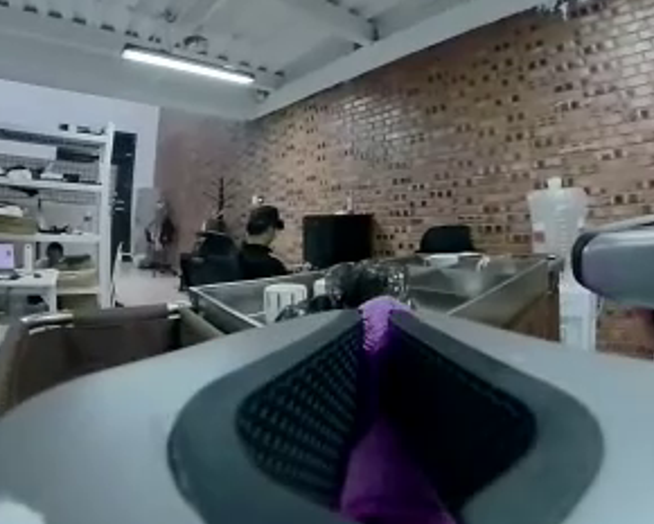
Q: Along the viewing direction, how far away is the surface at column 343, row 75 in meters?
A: 2.89
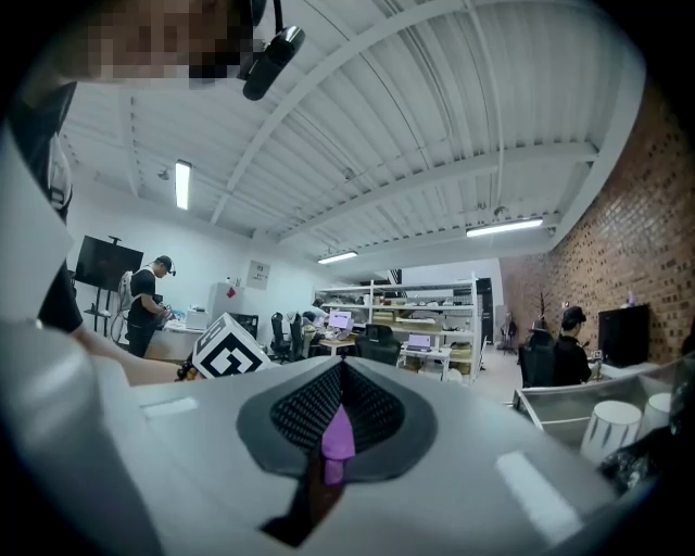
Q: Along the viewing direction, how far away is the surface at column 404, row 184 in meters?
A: 2.26
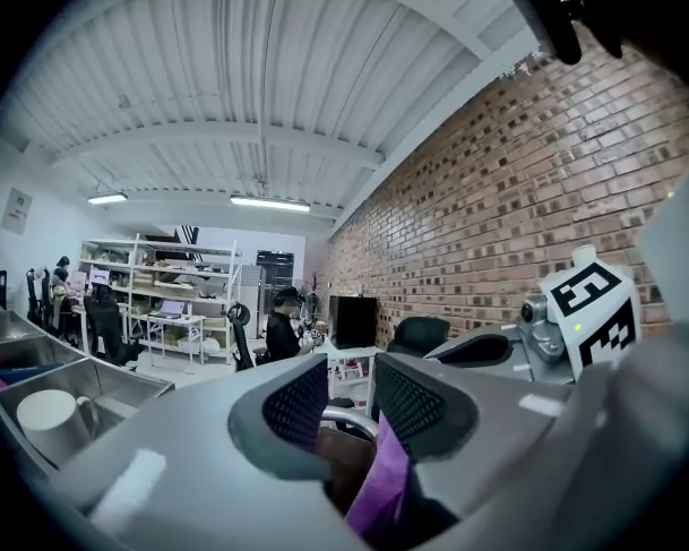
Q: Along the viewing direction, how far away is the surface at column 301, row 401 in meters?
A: 0.07
